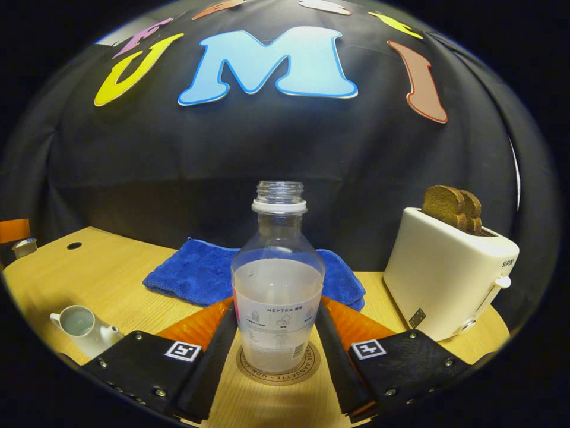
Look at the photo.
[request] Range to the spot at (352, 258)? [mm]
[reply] 357 mm
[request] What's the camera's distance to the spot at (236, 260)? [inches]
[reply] 4.1 in
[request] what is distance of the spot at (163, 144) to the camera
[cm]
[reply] 30.1 cm
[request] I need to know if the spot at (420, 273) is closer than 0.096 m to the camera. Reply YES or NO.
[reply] NO
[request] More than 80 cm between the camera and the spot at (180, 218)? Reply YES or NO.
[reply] NO
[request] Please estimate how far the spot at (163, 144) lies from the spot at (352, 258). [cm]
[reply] 46.8 cm
